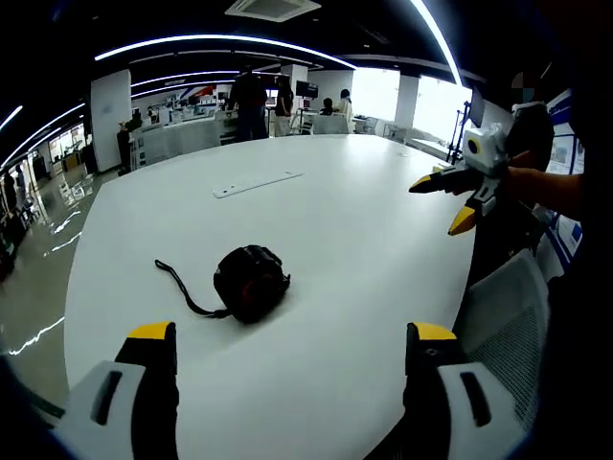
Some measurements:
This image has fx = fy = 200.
Is the spot at [226, 214] further away from the camera than the spot at [285, 401]?
yep
I need to know: is the spot at [236, 200] nearer the camera than the spot at [448, 125] is?
yep
What is the Euclidean distance between the spot at [374, 330] and the spot at [236, 200]? (in centimetres)
42.3
camera distance: the spot at [260, 118] less than the spot at [444, 138]?
yep
The spot at [374, 330] — depth? (in centimetres)
23.9
Could you work out the distance between the spot at [448, 125] and the spot at [226, 214]? (in centimetres)
595.6
